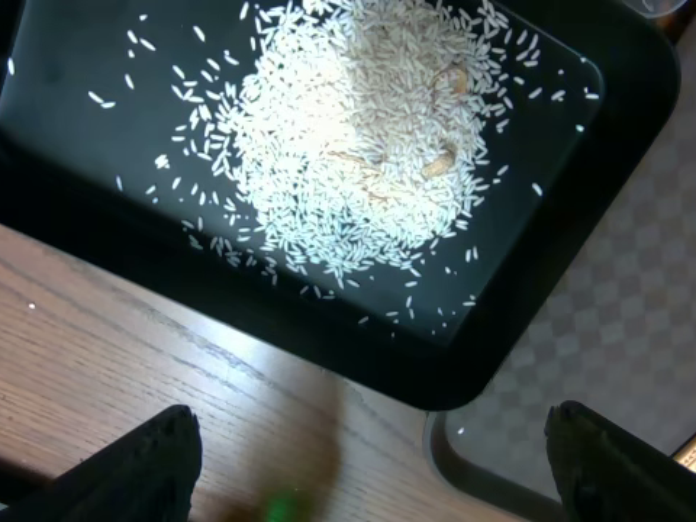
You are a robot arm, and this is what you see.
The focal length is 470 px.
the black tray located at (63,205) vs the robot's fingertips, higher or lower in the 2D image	higher
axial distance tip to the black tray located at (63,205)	0.14 metres
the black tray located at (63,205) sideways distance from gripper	left: 0.15 metres
